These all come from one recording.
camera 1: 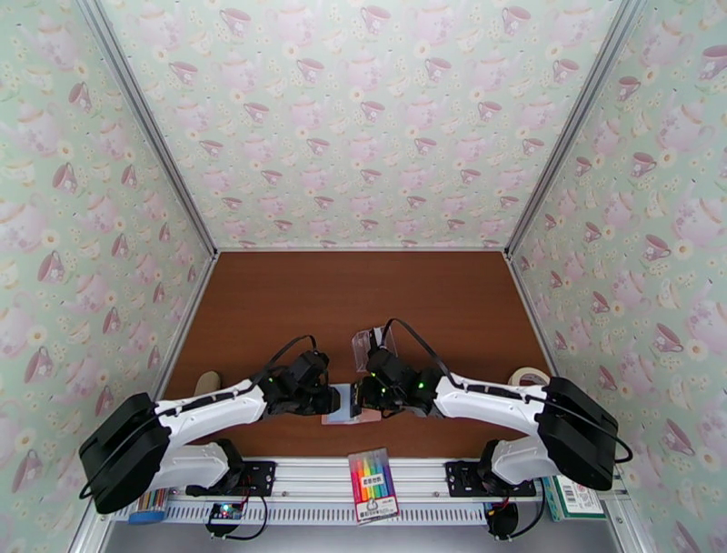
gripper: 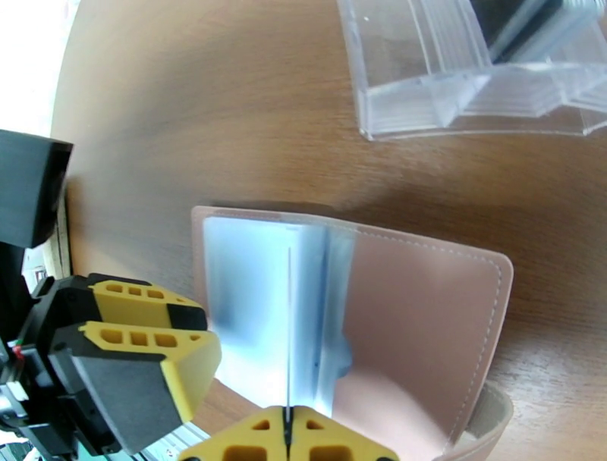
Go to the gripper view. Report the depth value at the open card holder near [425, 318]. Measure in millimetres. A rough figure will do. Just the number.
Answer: 92
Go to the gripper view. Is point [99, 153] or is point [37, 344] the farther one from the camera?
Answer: point [99, 153]
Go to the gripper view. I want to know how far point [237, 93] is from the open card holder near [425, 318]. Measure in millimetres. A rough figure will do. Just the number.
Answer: 136
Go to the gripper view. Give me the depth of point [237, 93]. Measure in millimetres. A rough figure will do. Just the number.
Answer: 148
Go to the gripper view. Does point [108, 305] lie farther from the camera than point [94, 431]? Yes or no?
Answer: yes
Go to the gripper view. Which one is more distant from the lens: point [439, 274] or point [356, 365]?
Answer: point [356, 365]
